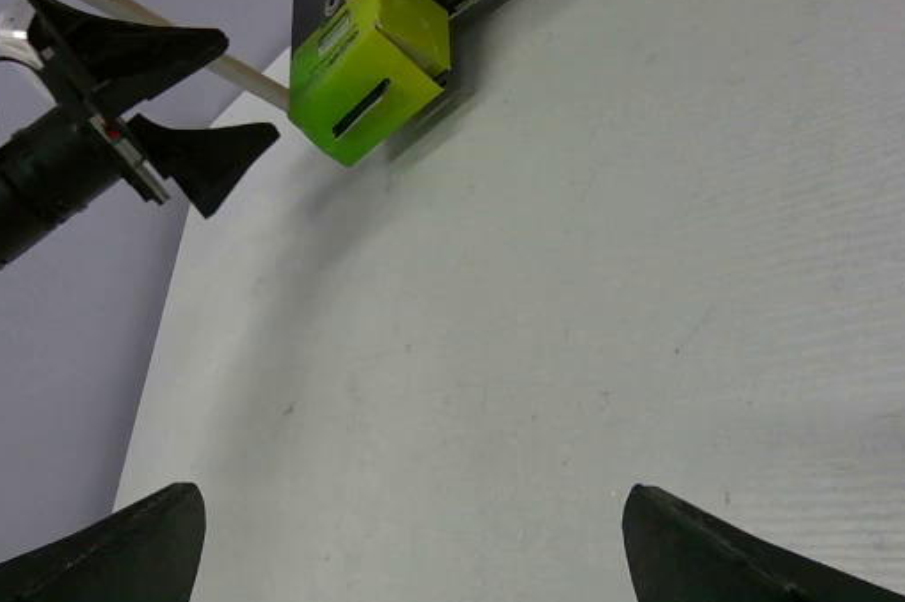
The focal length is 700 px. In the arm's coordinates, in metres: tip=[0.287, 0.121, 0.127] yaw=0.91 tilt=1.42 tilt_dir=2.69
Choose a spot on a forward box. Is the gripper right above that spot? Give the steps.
Forward box: at (365, 66)
Going straight down, the gripper lands at: (728, 567)
Gap right in the picture ≈ -0.126 m
Gap up in the picture ≈ 0.302 m
Picture right, in the arm's axes = (cos(yaw), sin(yaw)) = (cos(0.91), sin(0.91)) = (0.614, 0.790)
Picture up, in the arm's axes = (-sin(yaw), cos(yaw)) = (-0.790, 0.614)
Move = gap right · picture right + gap up · picture up = -0.126 · (0.614, 0.790) + 0.302 · (-0.790, 0.614) = (-0.316, 0.086) m
Target = tip + move = (0.287, 0.121) + (-0.316, 0.086) = (-0.029, 0.207) m
Length of the move = √((-0.316)² + 0.086²) = 0.327 m
Lined up (within 0.02 m)? 0.327 ≥ 0.02, so no
